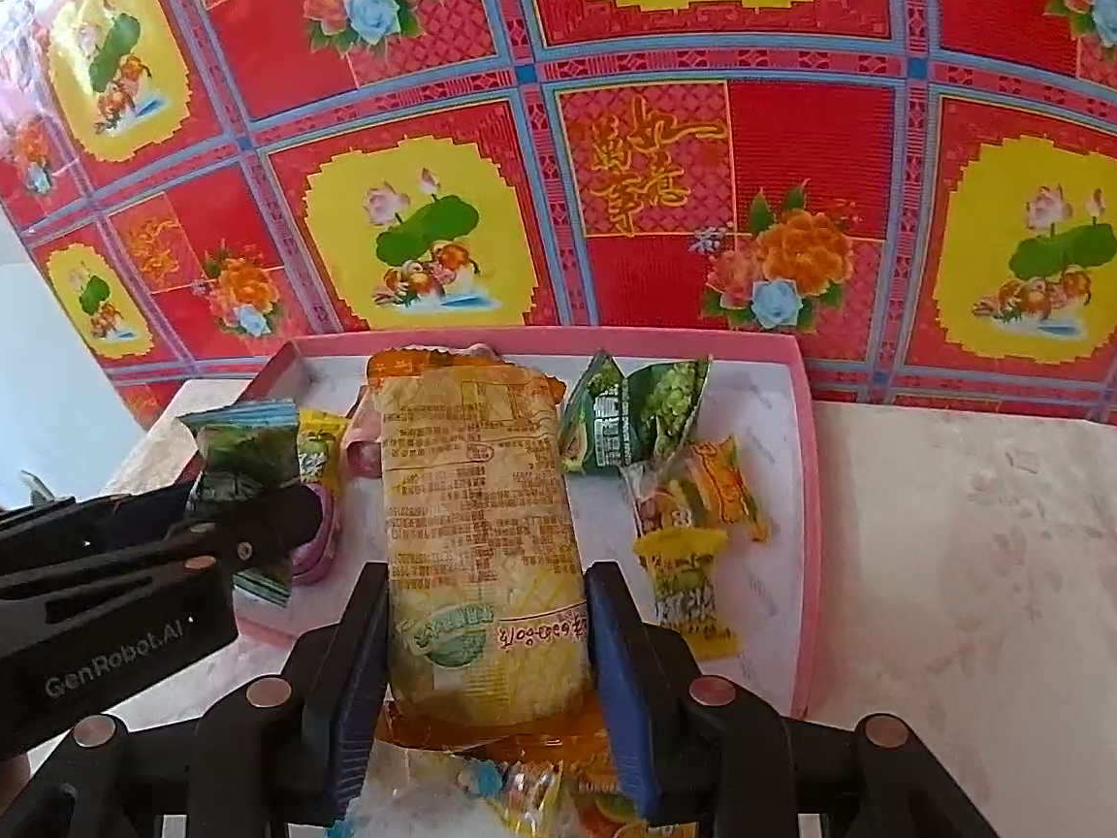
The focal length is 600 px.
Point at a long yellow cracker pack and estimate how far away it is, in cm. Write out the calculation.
Position in the image: (475, 512)
Opposite edges: (387, 544), (574, 532)
Span in pixels = sqrt((574 - 387)**2 + (544 - 532)**2) = 187 px
Actual span ~ 3.7 cm
Distance from the camera = focal length * actual span / span in pixels = 600 * 3.7 / 187 = 11.9 cm
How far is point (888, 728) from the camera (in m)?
0.061
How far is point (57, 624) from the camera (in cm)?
8.2
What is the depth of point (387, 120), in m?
0.232
